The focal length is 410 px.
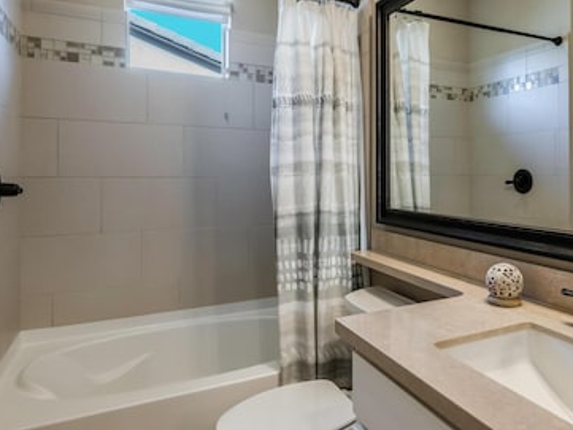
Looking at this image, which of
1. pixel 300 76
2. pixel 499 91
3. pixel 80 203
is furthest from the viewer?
pixel 80 203

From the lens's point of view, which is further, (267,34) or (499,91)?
(267,34)

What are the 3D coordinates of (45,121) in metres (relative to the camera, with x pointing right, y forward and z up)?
(-1.16, 2.33, 0.48)

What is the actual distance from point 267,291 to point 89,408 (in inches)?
45.6

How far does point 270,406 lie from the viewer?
151 cm

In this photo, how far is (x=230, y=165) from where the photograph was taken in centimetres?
258

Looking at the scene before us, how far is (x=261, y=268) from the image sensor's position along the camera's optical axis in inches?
105

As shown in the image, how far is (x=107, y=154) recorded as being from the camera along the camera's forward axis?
241cm

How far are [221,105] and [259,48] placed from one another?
43cm

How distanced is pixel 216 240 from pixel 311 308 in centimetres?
91

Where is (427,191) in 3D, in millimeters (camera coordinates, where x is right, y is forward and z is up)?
(587, 1624, 99)

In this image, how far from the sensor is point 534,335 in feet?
2.98

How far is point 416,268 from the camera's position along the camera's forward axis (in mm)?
1506

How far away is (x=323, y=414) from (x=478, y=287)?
2.17 feet

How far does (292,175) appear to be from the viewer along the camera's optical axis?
6.03ft

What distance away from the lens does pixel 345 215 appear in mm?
1908

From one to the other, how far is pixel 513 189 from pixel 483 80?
16.6 inches

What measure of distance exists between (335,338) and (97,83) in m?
1.79

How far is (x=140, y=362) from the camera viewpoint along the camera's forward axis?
2370 millimetres

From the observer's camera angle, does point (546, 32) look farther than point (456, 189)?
No

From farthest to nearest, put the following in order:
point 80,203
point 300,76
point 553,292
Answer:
point 80,203
point 300,76
point 553,292

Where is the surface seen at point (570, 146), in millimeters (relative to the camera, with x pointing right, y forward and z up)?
(790, 1008, 188)
